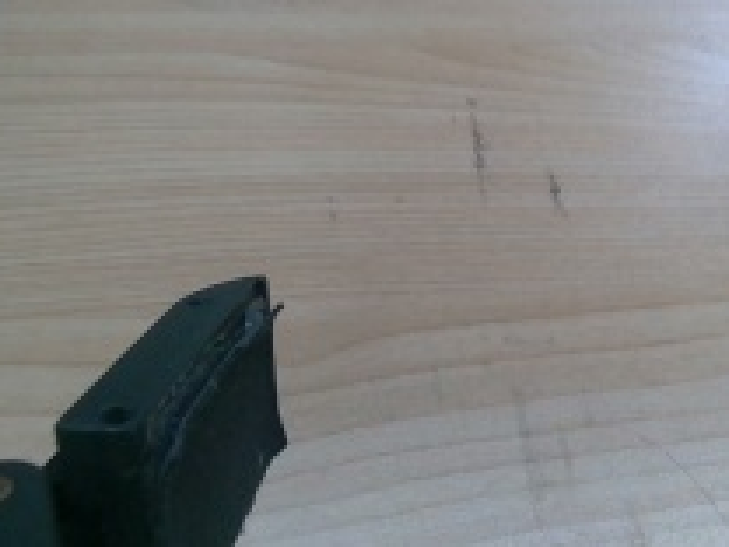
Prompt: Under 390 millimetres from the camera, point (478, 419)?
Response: yes

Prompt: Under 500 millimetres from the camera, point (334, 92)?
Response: yes

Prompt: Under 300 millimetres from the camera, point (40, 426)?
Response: yes

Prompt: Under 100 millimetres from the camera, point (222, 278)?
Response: no

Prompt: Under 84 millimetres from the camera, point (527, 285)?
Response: no

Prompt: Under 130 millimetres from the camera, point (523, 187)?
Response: no

